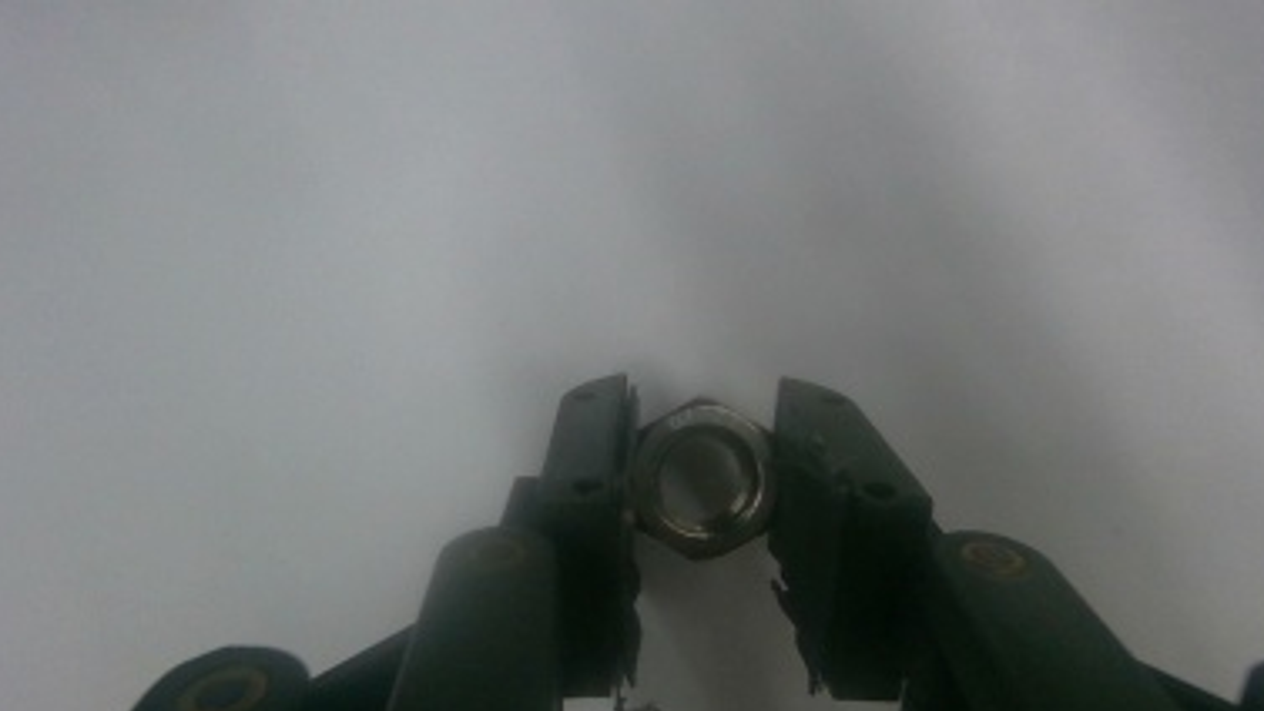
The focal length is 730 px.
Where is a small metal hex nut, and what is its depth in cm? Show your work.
Position in the image: (699, 471)
Endpoints: (700, 400), (700, 558)
Size in pixels = 558 - 400 = 158 px
Actual size ≈ 2.0 cm
Distance from the camera = focal length * actual size / size in pixels = 730 * 2.0 / 158 = 9.2 cm
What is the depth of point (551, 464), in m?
0.083
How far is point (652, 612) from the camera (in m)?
0.121
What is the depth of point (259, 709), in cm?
5.6
